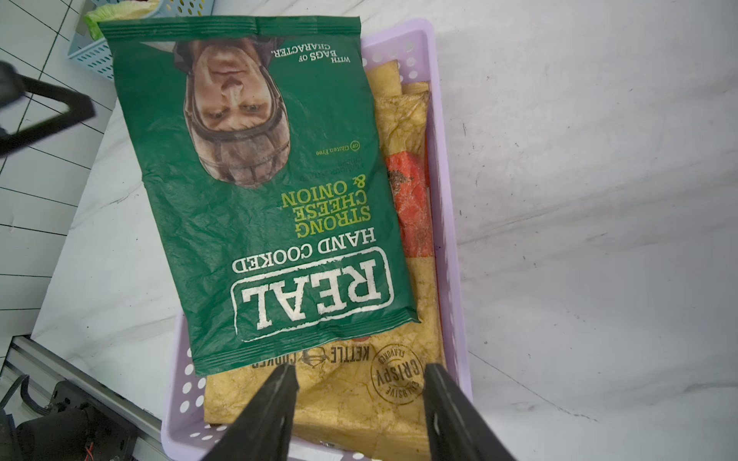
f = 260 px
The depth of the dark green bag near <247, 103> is 20.0 cm.
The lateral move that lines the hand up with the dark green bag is 8.9 cm to the left.
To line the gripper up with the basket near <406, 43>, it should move 4.0 cm to the right and 12.5 cm up.
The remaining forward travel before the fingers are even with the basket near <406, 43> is 21.9 cm.
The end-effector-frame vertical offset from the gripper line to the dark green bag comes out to 8.1 cm up.
